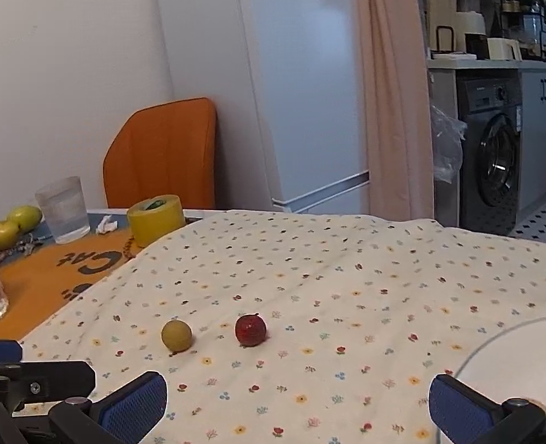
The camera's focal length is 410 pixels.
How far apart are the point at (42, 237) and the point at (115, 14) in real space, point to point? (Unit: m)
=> Approximately 0.876 m
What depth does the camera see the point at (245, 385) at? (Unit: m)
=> Approximately 0.279 m
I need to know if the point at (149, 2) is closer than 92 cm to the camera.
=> No
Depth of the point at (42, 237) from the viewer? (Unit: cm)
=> Approximately 70.4 cm
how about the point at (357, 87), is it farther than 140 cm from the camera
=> No
